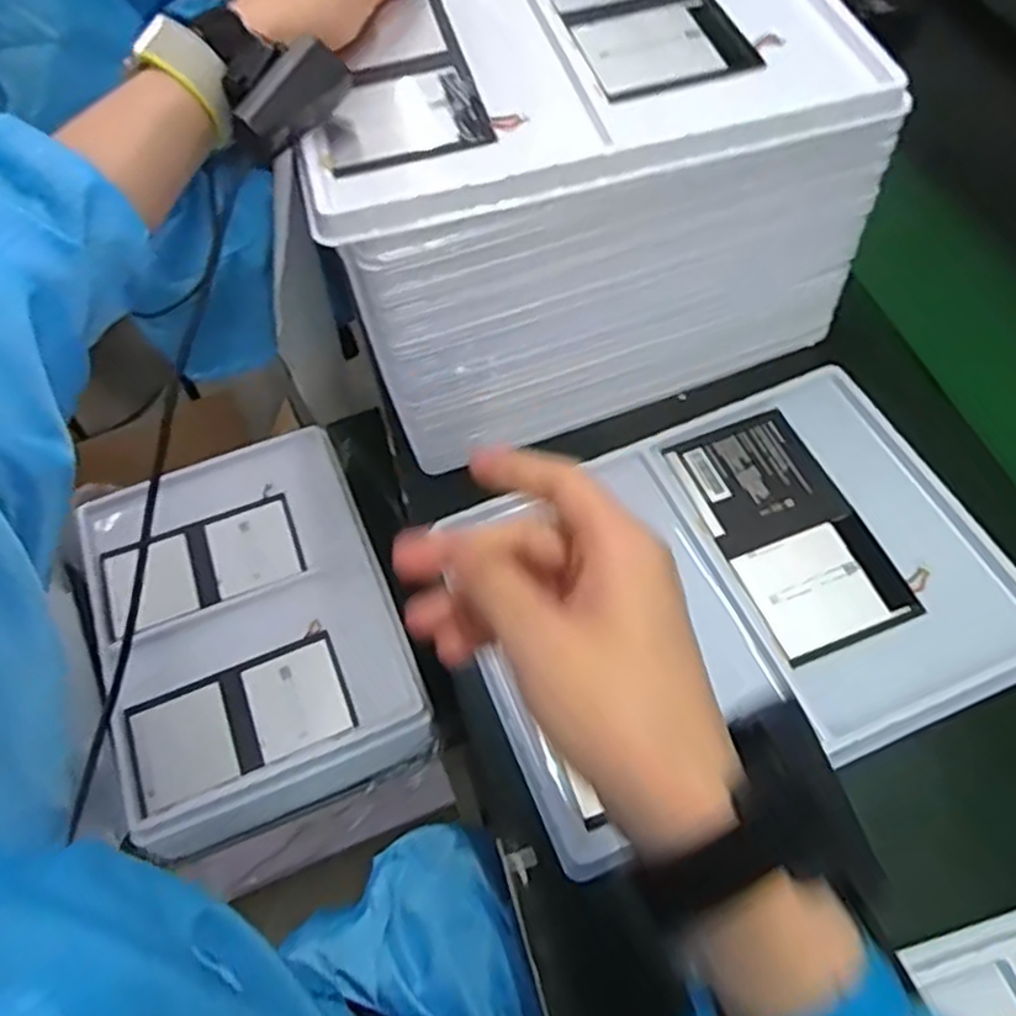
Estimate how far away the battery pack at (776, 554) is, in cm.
52.8
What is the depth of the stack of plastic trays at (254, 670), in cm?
72.1
